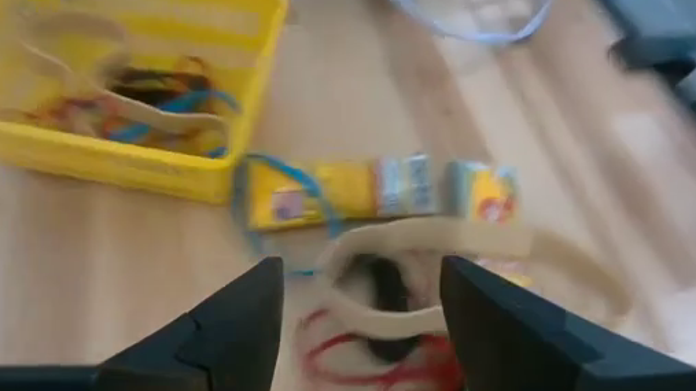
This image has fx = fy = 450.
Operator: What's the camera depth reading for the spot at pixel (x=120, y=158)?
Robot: roughly 0.184 m
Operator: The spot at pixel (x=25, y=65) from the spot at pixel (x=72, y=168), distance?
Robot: roughly 0.076 m
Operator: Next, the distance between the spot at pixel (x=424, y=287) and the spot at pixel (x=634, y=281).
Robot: roughly 0.111 m
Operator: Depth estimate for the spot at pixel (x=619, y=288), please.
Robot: roughly 0.232 m
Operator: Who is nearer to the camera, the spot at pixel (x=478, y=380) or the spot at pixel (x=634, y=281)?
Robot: the spot at pixel (x=478, y=380)
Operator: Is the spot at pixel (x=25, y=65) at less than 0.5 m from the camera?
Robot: yes
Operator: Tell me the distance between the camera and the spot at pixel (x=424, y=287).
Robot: roughly 0.219 m
